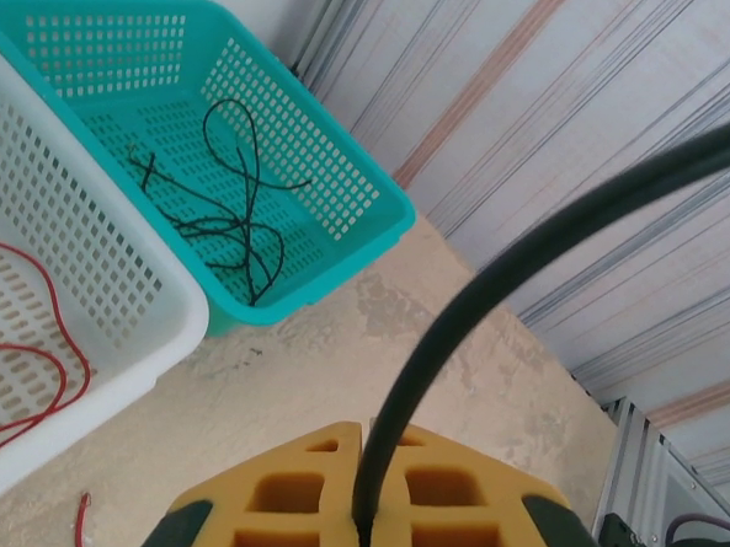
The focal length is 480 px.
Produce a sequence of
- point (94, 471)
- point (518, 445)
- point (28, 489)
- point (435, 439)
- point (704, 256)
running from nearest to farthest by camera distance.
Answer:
point (435, 439), point (28, 489), point (94, 471), point (518, 445), point (704, 256)

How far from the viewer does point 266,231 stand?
516mm

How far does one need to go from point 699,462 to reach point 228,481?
2.744 ft

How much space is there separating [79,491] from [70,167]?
21.5cm

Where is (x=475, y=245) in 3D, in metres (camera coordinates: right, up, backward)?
(0.174, 0.045, -0.757)

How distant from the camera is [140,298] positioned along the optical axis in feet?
1.07

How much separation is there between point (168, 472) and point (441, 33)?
0.62 m

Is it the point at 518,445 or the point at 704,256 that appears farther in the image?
the point at 704,256

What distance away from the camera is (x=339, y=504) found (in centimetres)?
6.2

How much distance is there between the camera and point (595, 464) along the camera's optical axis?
59.6 cm

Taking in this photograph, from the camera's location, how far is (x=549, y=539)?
0.177 ft

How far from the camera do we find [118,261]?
32.7 centimetres

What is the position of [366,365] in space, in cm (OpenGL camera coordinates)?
(0.1, -9.4, -49.1)

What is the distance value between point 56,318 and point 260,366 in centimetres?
16.4

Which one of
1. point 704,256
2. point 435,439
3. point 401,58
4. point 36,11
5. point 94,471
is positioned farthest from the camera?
point 401,58

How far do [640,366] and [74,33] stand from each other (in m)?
0.79

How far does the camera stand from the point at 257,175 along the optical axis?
0.55 meters

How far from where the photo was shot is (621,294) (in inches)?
26.17

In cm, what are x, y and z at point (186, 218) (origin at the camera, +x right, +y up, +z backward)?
(-17.6, 5.5, -47.0)

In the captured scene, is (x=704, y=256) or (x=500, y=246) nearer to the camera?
(x=704, y=256)

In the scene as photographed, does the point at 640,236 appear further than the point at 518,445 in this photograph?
Yes

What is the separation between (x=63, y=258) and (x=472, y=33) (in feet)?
1.85

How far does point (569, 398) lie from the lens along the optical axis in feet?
2.11
